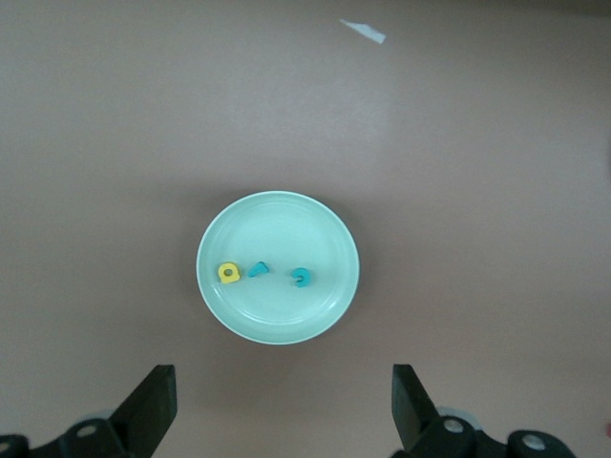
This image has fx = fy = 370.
* **the green plate at pixel (x=284, y=229) vertical offset from gripper line, end-effector frame:** up: 4 cm
* **gripper advance to level with the green plate at pixel (x=284, y=229):** 30 cm
* **the green plate at pixel (x=284, y=229) lateral side relative to the gripper:** left
